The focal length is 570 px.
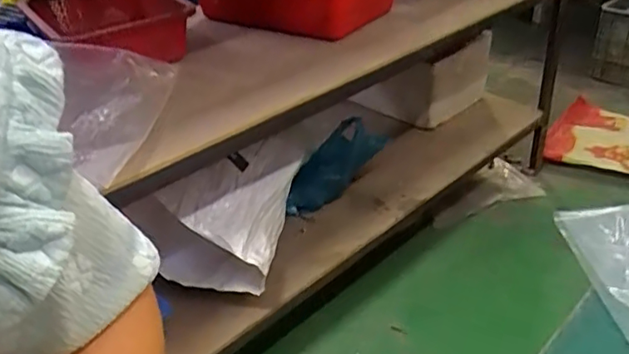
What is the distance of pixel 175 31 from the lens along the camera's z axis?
116.2 centimetres

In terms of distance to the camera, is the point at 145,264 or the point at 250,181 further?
the point at 250,181

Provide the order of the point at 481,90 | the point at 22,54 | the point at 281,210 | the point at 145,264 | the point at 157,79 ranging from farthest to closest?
the point at 481,90
the point at 281,210
the point at 157,79
the point at 145,264
the point at 22,54

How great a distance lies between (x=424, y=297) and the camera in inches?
53.87

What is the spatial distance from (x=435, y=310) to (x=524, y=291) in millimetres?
220

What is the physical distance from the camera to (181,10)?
3.745 feet

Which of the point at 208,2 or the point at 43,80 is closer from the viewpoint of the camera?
the point at 43,80

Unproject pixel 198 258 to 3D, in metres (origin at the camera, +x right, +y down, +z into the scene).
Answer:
(-0.204, 0.143, 1.003)

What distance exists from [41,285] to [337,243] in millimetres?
987

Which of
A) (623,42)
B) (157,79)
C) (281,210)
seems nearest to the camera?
(157,79)

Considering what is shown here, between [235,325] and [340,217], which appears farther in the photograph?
[340,217]

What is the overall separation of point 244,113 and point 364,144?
438 mm

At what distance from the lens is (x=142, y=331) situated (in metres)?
0.345

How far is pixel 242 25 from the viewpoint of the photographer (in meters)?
1.358

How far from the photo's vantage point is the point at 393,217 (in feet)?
4.045

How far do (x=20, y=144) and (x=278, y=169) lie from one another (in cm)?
86.3

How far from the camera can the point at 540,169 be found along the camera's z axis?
1.650m

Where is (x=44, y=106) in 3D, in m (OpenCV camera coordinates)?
(-0.121, -0.032, 0.255)

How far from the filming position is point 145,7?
1313mm

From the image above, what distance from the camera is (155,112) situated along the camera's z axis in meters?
0.869

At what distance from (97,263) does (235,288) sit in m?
0.731

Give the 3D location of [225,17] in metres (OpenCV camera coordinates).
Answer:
(-0.213, -0.381, 1.355)

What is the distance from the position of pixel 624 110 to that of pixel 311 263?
1.508 meters
